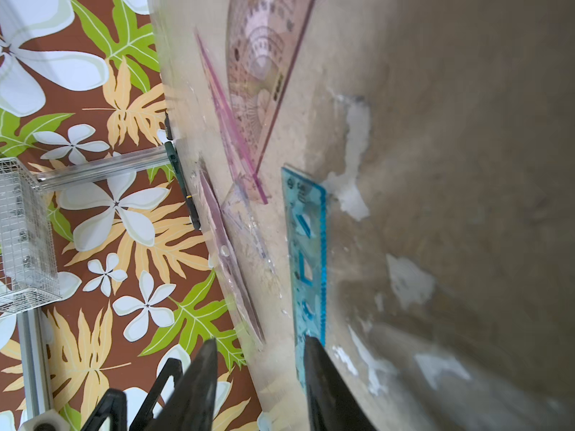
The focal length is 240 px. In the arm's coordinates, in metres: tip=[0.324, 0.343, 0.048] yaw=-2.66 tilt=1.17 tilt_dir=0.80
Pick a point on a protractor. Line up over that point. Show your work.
Protractor: pixel (265, 23)
Spot straight below the gripper: (335, 314)
Offset right in the image ≈ -0.071 m
Offset up in the image ≈ 0.089 m
Image right, in the arm's axes = (cos(yaw), sin(yaw)) = (cos(-2.66), sin(-2.66)) = (-0.886, -0.463)
Image up, in the arm's axes = (-sin(yaw), cos(yaw)) = (0.463, -0.886)
Move = offset right × image right + offset up × image up = -0.071 × (-0.886, -0.463) + 0.089 × (0.463, -0.886) = (0.104, -0.046) m
New position = tip + move = (0.324, 0.343) + (0.104, -0.046) = (0.428, 0.297) m
Distance to move = √(0.104² + (-0.046)²) = 0.114 m
Lined up already (within 0.02 m)? 0.114 ≥ 0.02, so no
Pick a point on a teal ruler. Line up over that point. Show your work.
Teal ruler: pixel (303, 193)
Spot straight below the gripper: (335, 314)
Offset right in the image ≈ -0.034 m
Offset up in the image ≈ 0.039 m
Image right, in the arm's axes = (cos(yaw), sin(yaw)) = (cos(-2.66), sin(-2.66)) = (-0.886, -0.463)
Image up, in the arm's axes = (-sin(yaw), cos(yaw)) = (0.463, -0.886)
Move = offset right × image right + offset up × image up = -0.034 × (-0.886, -0.463) + 0.039 × (0.463, -0.886) = (0.048, -0.019) m
New position = tip + move = (0.324, 0.343) + (0.048, -0.019) = (0.372, 0.324) m
Distance to move = √(0.048² + (-0.019)²) = 0.052 m
Lined up already (within 0.02 m)? 0.052 ≥ 0.02, so no
